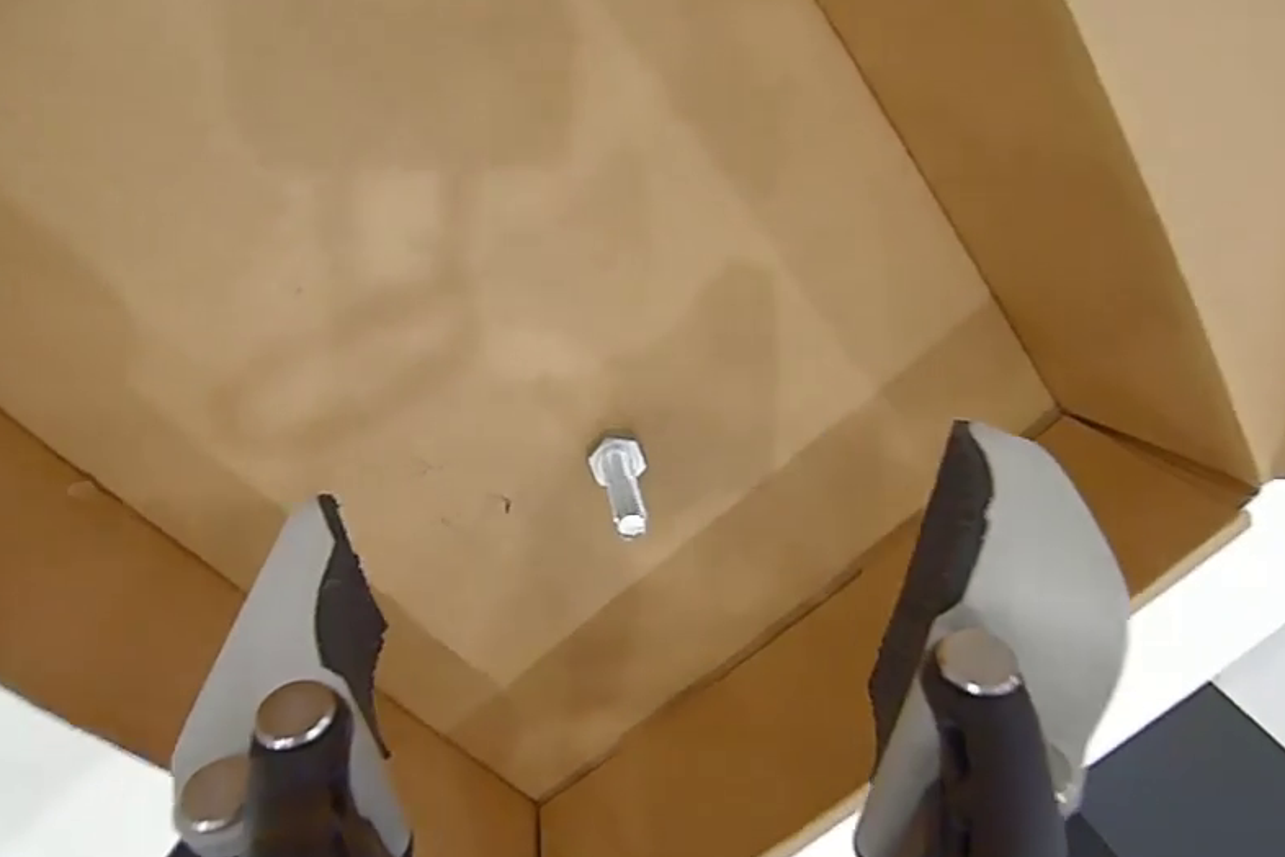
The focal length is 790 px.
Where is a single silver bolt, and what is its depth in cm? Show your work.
Location: (622, 484)
Opposite edges: (605, 435), (647, 532)
Span in the image = sqrt((647 - 605)^2 + (532 - 435)^2) = 106 px
Physical span ≈ 2.8 cm
Distance = focal length * physical span / span in the image = 790 * 2.8 / 106 = 20.9 cm
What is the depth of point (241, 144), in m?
0.166
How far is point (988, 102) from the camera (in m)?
0.148
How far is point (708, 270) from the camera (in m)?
0.191
